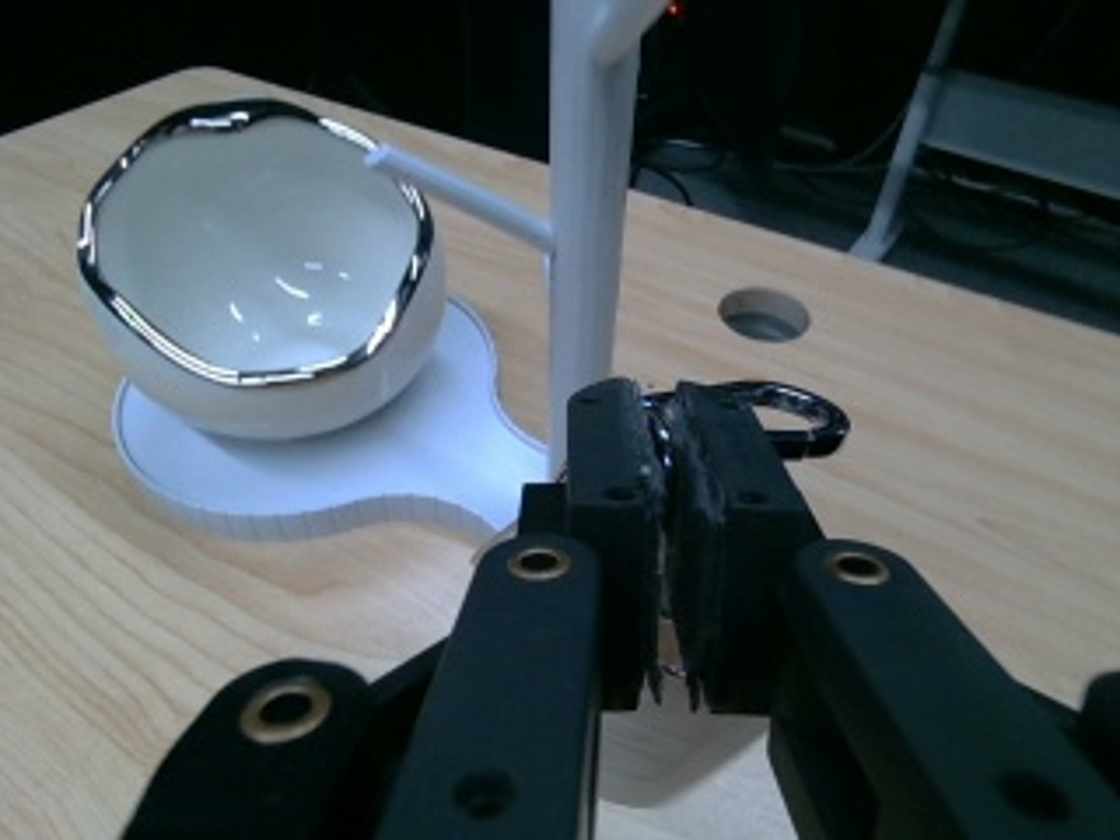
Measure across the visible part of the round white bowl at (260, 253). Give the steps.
True size ≈ 13.1 cm
Opposite edges: (142, 136), (378, 404)
Size in pixels = sqrt((378 - 142)^2 + (404 - 136)^2) = 357 px
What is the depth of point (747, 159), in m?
1.712
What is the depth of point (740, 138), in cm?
172.0
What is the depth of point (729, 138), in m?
1.778
